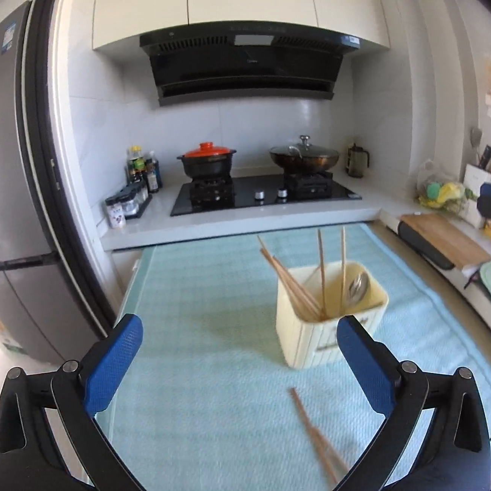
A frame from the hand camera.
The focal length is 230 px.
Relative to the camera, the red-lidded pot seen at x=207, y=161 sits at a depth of 84.0 centimeters.
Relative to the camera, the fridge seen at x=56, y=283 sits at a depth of 69.5 centimeters.
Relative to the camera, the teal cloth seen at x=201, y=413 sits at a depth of 29.1 centimeters.
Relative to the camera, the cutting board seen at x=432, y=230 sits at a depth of 54.5 centimeters.
